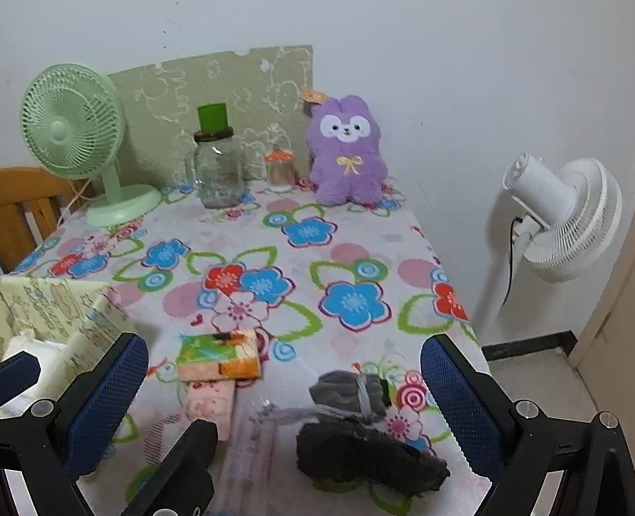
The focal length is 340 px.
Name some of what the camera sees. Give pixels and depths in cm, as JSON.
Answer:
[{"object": "green-orange tissue pack", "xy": [221, 354], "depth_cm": 27.4}, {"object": "yellow fabric storage box", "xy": [35, 299], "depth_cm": 25.7}]

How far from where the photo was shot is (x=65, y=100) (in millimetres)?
382

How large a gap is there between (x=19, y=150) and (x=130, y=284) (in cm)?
67.3

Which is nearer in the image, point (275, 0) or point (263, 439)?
point (263, 439)

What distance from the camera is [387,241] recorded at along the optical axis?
1.609ft

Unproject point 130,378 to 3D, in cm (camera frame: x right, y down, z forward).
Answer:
(-5.8, 3.9, 9.0)

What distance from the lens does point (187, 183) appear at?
715 millimetres

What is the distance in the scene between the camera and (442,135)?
0.67 meters

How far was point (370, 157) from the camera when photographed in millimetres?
576

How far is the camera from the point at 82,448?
0.06m

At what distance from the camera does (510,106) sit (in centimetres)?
63.1

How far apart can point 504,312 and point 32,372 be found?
1179 millimetres

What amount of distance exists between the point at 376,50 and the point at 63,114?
0.59 metres

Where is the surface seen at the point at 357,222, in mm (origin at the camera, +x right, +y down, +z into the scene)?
(65, -56, 539)

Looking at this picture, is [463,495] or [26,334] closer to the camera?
[463,495]

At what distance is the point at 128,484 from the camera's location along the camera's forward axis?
0.625ft

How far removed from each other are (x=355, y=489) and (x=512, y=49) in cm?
83.0

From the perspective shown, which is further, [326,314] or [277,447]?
[326,314]
